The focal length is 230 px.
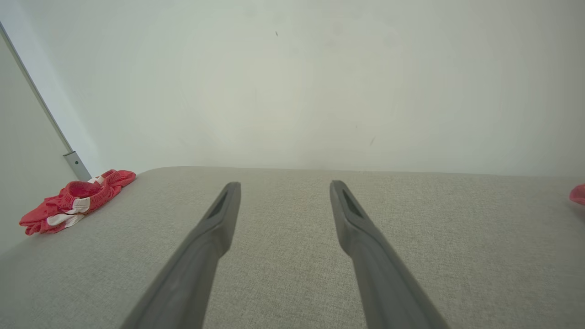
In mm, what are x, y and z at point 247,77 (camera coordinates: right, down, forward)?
(-109, -246, 529)

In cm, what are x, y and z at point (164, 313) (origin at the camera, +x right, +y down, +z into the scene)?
(-3.2, 3.2, 5.3)

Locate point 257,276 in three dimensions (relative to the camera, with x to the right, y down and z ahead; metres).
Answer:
(-0.033, 0.089, 0.207)

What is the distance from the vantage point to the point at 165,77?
2.035 feet

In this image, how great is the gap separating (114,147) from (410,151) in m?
1.034

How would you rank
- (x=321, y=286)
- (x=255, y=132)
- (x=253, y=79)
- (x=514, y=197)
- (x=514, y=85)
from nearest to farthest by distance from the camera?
(x=321, y=286) → (x=514, y=197) → (x=514, y=85) → (x=253, y=79) → (x=255, y=132)

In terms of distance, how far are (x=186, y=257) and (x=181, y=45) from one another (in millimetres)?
664

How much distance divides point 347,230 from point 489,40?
0.462 metres

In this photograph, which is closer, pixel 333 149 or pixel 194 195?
pixel 194 195

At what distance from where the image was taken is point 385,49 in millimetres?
403

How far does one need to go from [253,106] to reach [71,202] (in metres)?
0.405

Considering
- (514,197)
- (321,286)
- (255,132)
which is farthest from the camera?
(255,132)

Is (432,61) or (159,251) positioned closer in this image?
(159,251)

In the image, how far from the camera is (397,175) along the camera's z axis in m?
0.339

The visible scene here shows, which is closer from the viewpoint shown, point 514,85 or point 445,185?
point 445,185

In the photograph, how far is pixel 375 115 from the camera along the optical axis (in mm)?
461

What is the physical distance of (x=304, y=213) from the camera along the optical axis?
279 millimetres

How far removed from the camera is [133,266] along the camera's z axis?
0.813 feet

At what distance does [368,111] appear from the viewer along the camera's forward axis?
1.519 feet

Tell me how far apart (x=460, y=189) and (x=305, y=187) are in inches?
7.96

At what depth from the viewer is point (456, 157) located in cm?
43.7

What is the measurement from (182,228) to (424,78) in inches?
18.59

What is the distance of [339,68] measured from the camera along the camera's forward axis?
44.6cm
